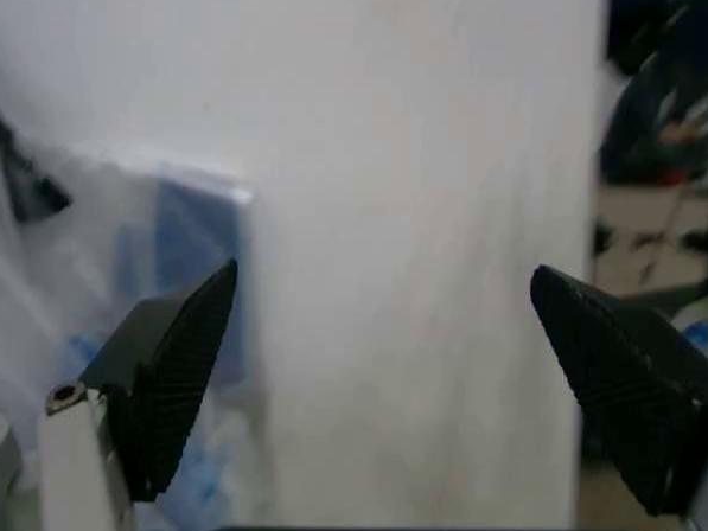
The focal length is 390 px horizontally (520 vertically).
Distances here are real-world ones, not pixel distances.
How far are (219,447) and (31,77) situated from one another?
0.202 m

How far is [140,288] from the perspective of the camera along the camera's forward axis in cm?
23.8

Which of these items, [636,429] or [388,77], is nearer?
[636,429]

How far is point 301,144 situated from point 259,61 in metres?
0.048

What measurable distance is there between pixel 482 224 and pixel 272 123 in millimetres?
205

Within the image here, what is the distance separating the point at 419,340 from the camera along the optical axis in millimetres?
349

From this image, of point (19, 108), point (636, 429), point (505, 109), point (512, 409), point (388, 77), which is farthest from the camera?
point (512, 409)

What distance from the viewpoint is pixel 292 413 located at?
303 mm

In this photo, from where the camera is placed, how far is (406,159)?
0.314 metres

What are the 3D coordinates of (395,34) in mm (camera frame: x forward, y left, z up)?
(294, -32, 130)

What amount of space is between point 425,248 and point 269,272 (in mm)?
136

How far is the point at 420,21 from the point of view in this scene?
30.1 cm

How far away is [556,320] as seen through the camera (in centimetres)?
11.5

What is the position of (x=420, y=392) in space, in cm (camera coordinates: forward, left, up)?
(35.9, -6.2, -8.9)

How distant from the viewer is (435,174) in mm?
329

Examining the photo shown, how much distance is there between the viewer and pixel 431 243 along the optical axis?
338 millimetres

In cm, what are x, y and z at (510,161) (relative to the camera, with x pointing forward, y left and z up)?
(36.5, -14.8, 7.3)

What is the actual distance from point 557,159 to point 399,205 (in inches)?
7.52

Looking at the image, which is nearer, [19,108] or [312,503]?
[19,108]

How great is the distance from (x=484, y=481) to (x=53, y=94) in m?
0.447

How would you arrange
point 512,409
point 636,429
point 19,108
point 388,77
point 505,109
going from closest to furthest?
1. point 636,429
2. point 19,108
3. point 388,77
4. point 505,109
5. point 512,409

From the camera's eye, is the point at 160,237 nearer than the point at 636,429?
No

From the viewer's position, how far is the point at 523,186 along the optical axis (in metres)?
0.377
